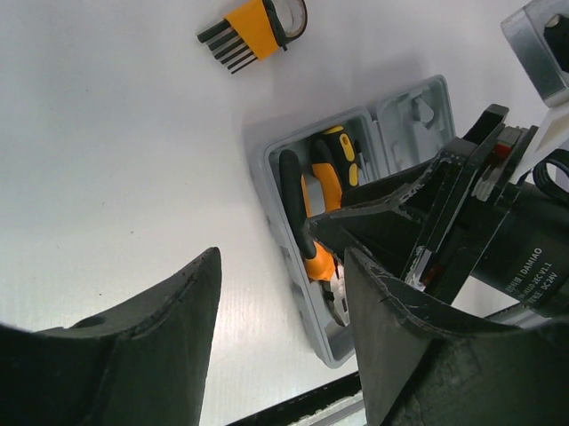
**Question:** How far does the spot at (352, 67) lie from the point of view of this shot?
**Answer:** 31.2 centimeters

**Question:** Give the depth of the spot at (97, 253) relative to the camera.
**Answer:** 20.2 centimeters

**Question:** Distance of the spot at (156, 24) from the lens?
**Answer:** 21.2 centimeters

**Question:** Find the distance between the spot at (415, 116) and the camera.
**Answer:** 35.5 centimeters

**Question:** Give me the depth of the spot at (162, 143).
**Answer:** 21.9 centimeters

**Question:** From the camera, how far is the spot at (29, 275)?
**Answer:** 18.3 centimeters

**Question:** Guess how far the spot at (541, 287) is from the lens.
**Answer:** 15.6 centimeters

